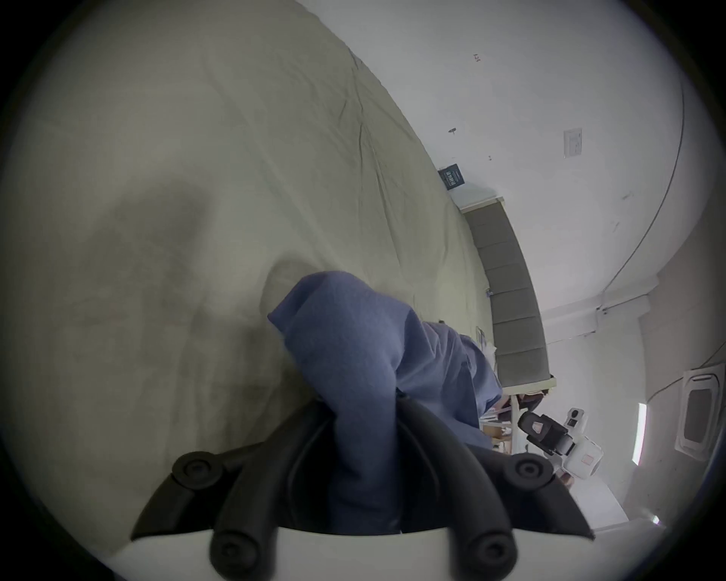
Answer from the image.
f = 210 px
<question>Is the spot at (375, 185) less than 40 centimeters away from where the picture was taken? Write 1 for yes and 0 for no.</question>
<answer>1</answer>
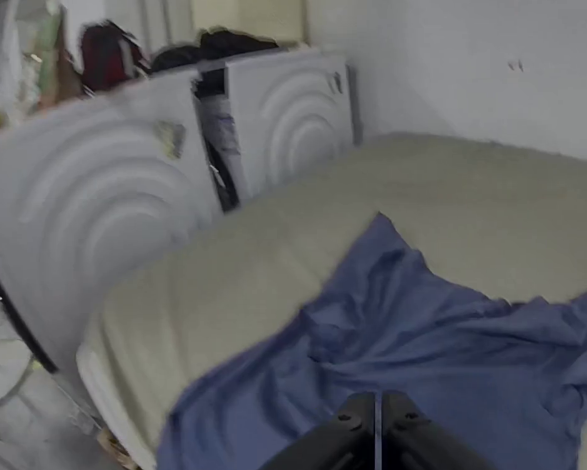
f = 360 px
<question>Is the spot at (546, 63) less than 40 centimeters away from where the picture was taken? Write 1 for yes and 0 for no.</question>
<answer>0</answer>
